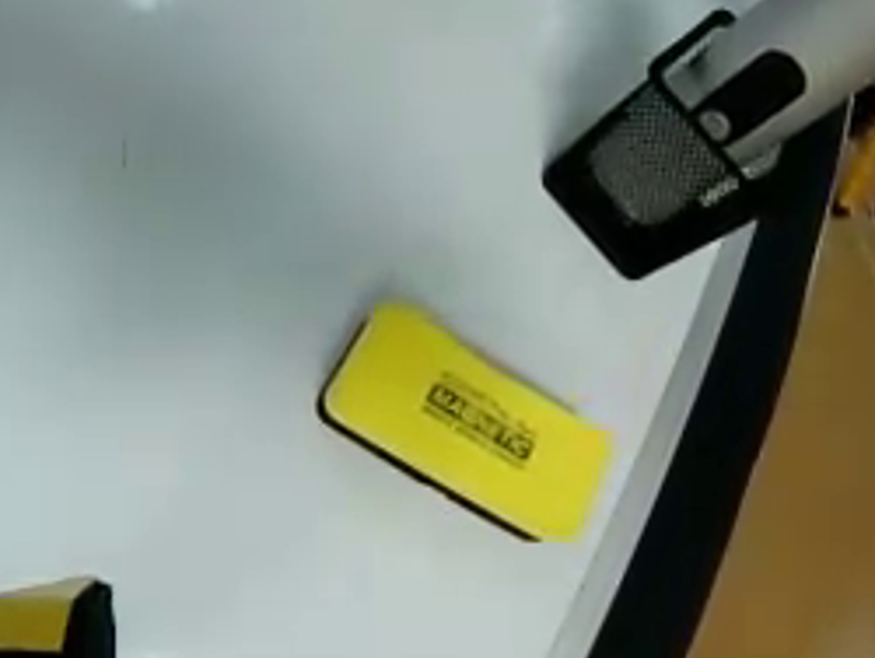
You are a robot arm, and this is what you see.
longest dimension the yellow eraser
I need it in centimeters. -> 11.1
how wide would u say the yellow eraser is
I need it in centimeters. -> 5.1
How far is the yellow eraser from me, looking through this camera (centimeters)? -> 26.5
